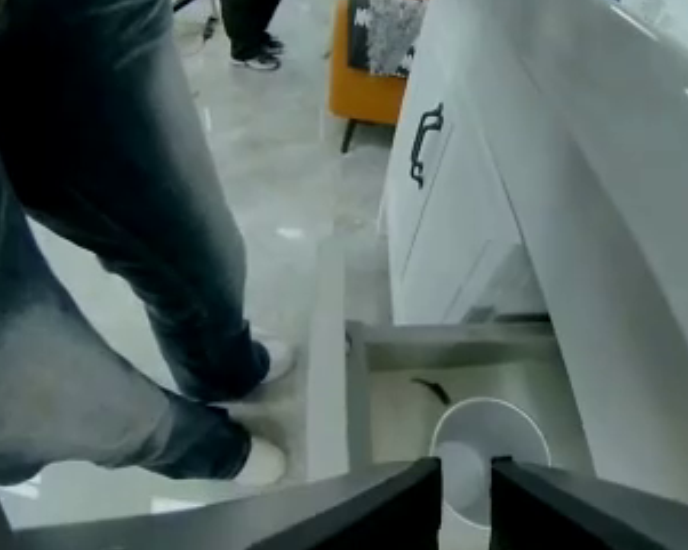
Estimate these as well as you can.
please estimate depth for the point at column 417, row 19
0.876 meters.
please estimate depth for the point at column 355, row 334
0.237 meters.
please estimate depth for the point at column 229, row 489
0.705 meters.
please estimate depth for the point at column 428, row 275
0.476 meters.
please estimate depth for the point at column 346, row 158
1.276 meters.
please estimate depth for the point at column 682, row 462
0.069 meters.
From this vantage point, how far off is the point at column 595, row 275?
0.131 meters.
